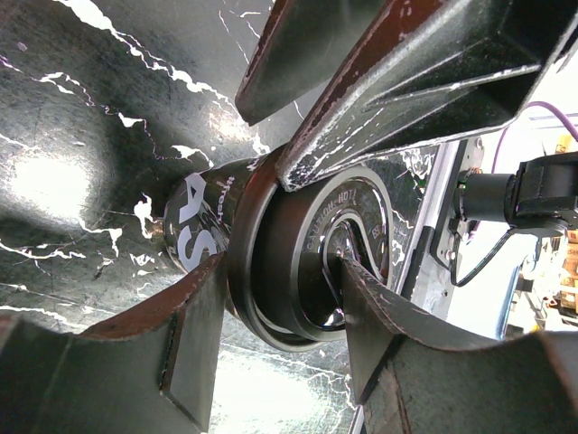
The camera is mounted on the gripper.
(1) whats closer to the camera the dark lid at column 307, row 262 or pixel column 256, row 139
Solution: dark lid at column 307, row 262
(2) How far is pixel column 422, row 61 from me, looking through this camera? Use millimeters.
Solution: 90
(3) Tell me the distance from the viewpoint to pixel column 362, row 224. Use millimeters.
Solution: 145
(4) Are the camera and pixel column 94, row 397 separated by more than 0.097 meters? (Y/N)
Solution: N
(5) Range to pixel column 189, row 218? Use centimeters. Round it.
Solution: 16
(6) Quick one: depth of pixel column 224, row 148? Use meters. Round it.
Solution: 0.22
